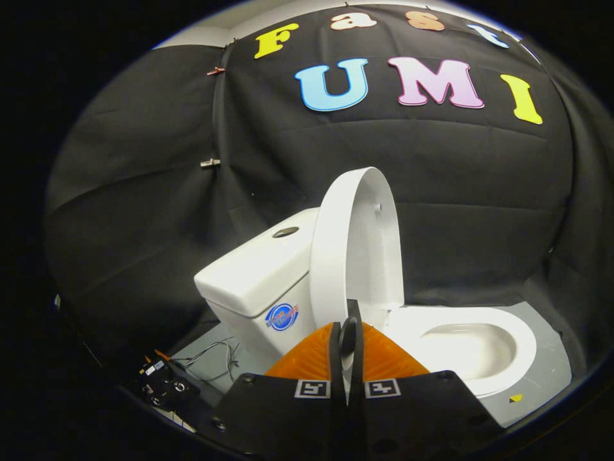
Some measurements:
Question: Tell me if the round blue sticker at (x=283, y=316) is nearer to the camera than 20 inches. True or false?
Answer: true

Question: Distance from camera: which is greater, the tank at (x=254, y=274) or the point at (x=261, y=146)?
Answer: the point at (x=261, y=146)

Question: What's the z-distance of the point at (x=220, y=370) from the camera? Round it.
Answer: 71 centimeters

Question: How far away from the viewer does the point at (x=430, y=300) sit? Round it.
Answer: 83 centimeters

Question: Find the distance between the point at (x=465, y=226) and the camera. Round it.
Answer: 65 centimeters

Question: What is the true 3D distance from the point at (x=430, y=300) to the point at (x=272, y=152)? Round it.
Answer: 108 centimeters

